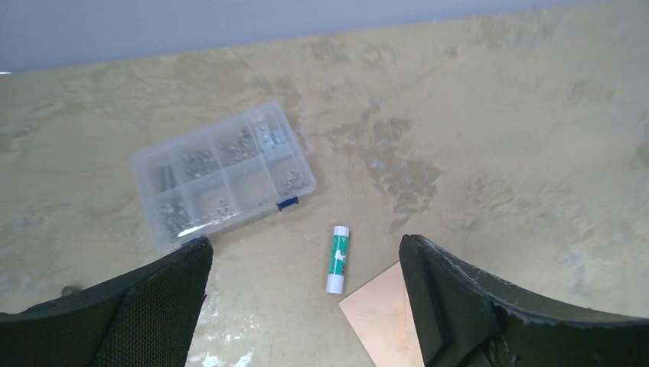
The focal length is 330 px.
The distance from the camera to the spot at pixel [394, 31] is 54 cm.
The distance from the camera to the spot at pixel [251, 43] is 52 cm.
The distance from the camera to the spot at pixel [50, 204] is 42 cm.
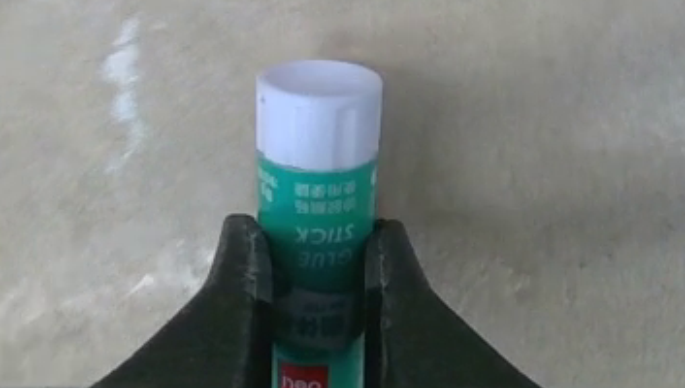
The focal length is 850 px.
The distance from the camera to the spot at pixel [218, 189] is 16 cm.
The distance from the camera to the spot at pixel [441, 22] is 14 cm.
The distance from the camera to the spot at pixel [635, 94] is 15 cm.
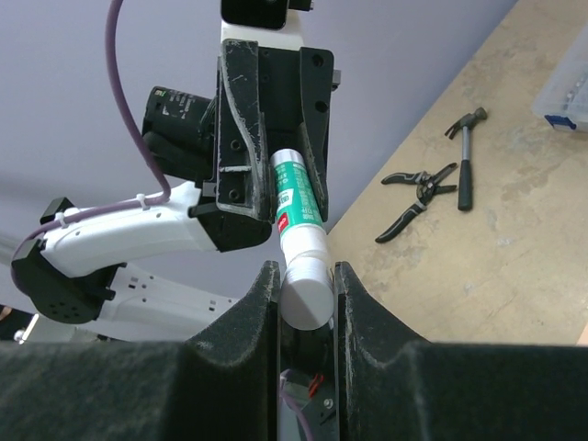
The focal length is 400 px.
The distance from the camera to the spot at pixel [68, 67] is 63 cm.
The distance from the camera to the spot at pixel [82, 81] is 64 cm.
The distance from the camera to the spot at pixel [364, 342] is 7 cm.
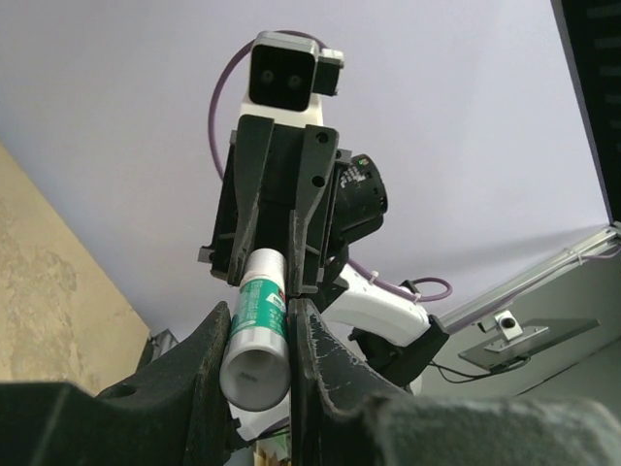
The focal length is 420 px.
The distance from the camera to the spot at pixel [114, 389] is 7 cm.
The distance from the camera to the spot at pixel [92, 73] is 67 cm.
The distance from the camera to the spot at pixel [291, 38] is 27 cm.
